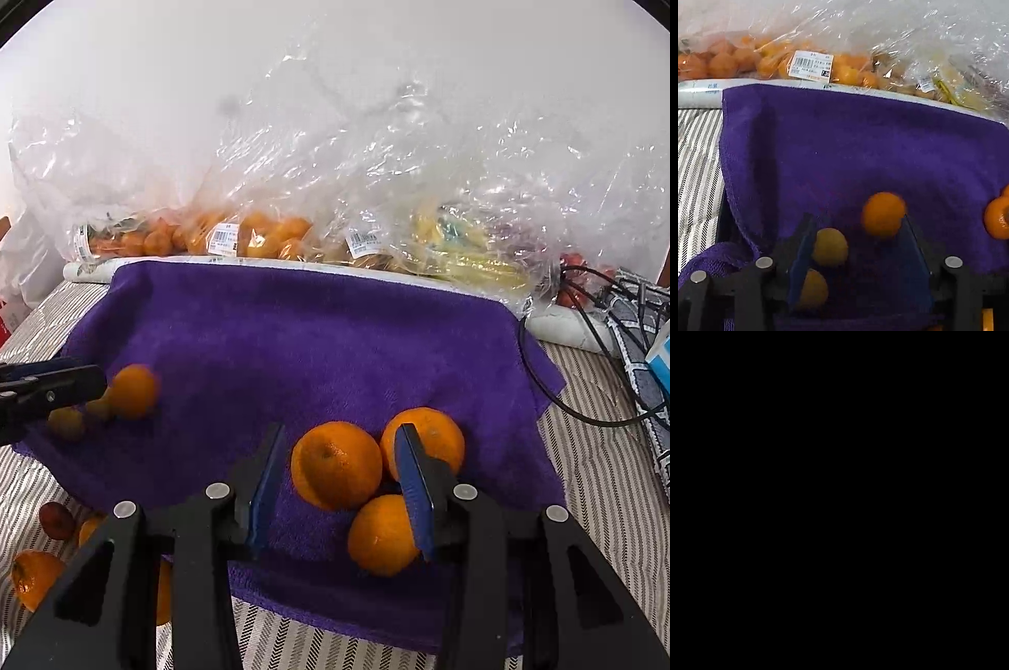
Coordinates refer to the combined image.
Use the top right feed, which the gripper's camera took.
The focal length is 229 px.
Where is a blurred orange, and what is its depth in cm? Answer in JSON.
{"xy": [884, 214], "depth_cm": 14.8}
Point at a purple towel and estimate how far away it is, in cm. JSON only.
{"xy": [862, 148], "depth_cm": 22.6}
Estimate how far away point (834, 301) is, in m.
0.126
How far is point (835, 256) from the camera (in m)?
0.135
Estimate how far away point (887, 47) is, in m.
0.303
